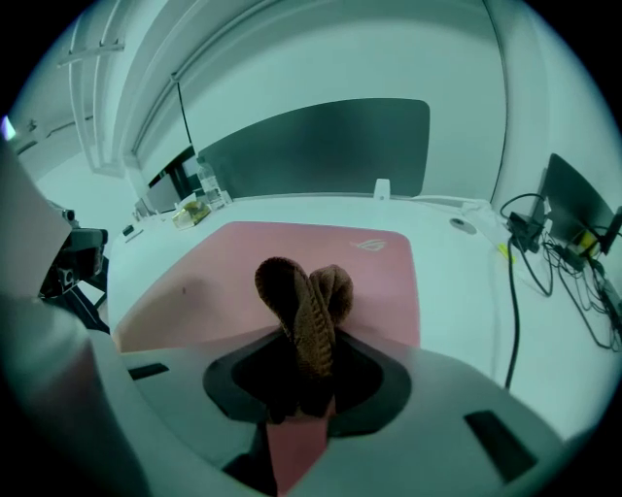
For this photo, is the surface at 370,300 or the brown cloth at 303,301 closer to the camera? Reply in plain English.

Should be the brown cloth at 303,301.

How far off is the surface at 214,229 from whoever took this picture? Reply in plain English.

About 377 mm.

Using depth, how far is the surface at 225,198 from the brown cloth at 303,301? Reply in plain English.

They're about 642 mm apart.

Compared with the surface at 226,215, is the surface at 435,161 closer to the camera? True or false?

True

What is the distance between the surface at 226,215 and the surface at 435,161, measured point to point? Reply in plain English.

Approximately 618 mm.

